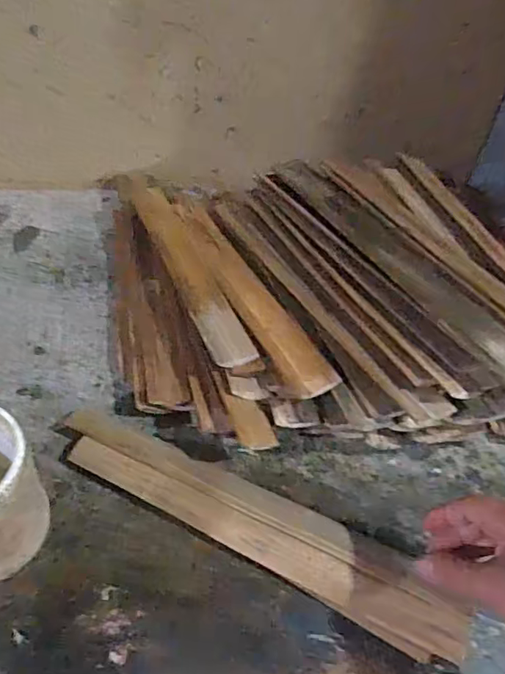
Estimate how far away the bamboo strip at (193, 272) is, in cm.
62.6
